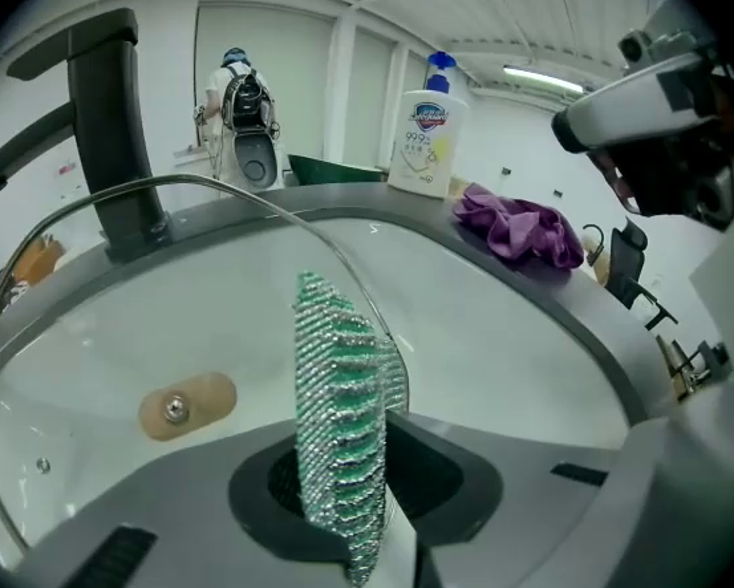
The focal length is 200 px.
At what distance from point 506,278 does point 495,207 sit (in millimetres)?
103

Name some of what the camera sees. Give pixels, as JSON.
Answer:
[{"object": "faucet", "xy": [113, 129]}, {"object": "green-and-silver sponge", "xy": [339, 422]}]

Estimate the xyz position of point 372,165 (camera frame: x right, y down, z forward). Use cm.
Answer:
(10.5, -215.7, 307.4)

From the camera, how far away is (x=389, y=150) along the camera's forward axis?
2.885 meters

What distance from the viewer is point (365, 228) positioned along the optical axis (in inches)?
7.59

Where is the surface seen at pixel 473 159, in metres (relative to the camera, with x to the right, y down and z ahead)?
(2.306, -2.935, 3.703)

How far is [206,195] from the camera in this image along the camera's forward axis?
1.314 m

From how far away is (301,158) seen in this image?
1849 mm

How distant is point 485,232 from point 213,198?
1984 mm

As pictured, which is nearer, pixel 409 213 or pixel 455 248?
pixel 455 248

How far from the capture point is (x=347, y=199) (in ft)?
0.685

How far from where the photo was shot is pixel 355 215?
0.635ft

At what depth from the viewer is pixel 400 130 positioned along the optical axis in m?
0.240

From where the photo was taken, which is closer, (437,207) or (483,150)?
(437,207)

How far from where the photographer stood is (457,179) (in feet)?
7.523

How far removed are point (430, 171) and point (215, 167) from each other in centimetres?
179.7

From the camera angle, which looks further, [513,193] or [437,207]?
[513,193]

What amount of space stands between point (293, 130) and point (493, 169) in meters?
3.804
